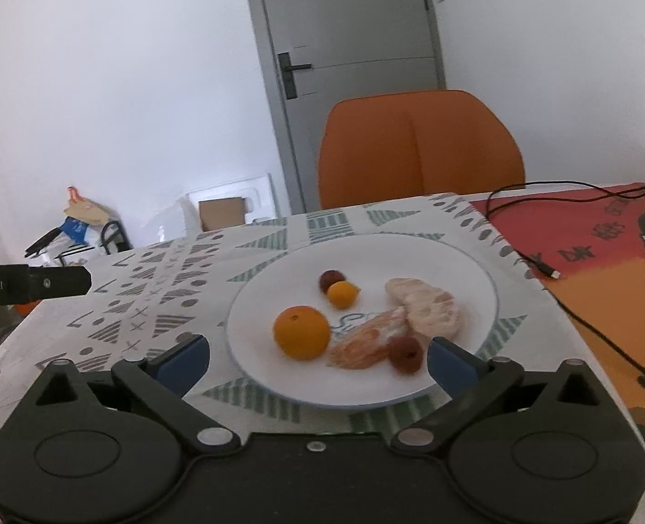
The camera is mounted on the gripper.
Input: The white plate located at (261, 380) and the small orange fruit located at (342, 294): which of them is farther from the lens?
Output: Checking the white plate located at (261, 380) against the small orange fruit located at (342, 294), the farther from the camera turns out to be the small orange fruit.
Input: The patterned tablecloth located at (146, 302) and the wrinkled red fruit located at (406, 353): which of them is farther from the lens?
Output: Checking the patterned tablecloth located at (146, 302) against the wrinkled red fruit located at (406, 353), the farther from the camera turns out to be the patterned tablecloth.
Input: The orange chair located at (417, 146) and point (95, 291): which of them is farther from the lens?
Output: Checking the orange chair located at (417, 146) against point (95, 291), the farther from the camera turns out to be the orange chair located at (417, 146).
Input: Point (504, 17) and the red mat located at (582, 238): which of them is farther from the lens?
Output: Checking point (504, 17) against the red mat located at (582, 238), the farther from the camera turns out to be point (504, 17).
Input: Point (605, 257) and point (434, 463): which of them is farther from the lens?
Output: Checking point (605, 257) against point (434, 463), the farther from the camera turns out to be point (605, 257).
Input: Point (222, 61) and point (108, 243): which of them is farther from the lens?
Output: Checking point (222, 61) against point (108, 243), the farther from the camera turns out to be point (108, 243).
